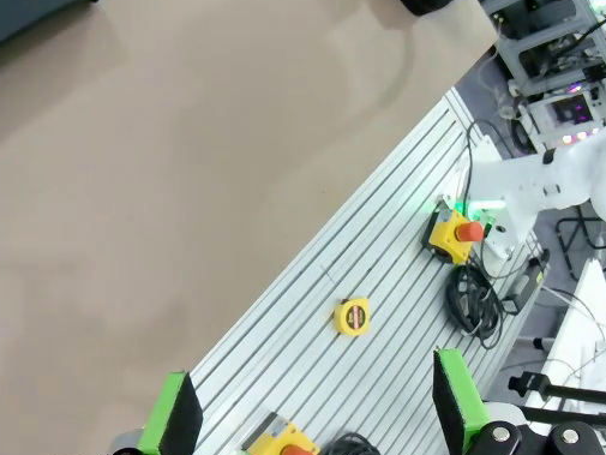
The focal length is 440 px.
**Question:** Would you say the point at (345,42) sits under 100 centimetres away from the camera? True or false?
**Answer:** true

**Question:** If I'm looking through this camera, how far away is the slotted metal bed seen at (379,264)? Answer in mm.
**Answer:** 751 millimetres

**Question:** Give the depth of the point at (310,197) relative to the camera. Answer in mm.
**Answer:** 523 millimetres

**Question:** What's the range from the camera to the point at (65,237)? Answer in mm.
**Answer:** 376 millimetres

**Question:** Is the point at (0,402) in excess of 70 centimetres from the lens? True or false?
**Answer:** false

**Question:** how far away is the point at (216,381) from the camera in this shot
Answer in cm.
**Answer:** 58.1 centimetres

